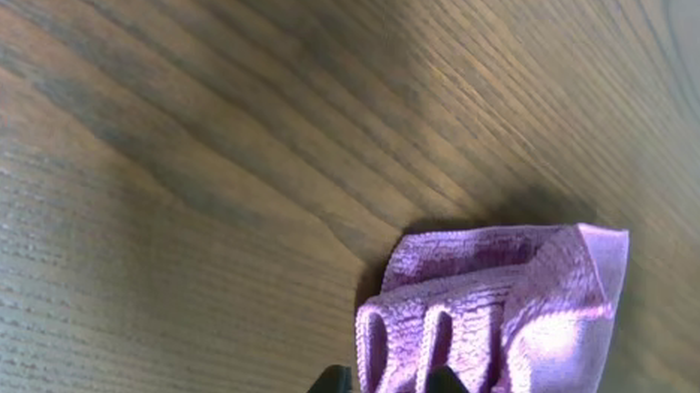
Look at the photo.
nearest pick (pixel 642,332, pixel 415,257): pixel 415,257
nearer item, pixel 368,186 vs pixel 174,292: pixel 174,292
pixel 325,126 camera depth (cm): 19
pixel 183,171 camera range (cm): 16
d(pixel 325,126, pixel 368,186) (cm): 3
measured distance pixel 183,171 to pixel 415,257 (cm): 10
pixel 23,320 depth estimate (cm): 14
